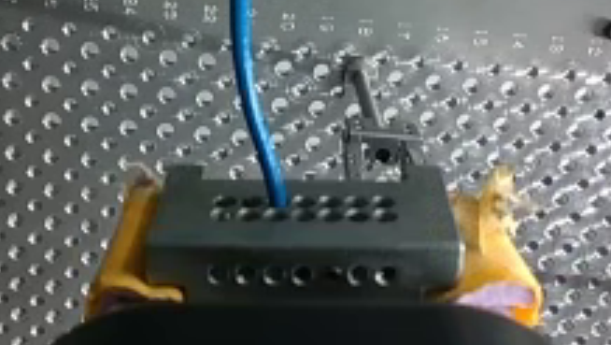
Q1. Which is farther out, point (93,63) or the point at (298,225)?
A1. point (93,63)

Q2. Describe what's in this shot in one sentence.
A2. A gripper with a dark, hole-drilled block and worn yellow-wrapped sides is over a perforated metal surface, with a blue cable running up to the top edge and a small metal fixture behind the block.

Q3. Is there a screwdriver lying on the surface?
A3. No, there's no screwdriver in view.

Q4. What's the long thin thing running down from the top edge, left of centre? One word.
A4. Cable

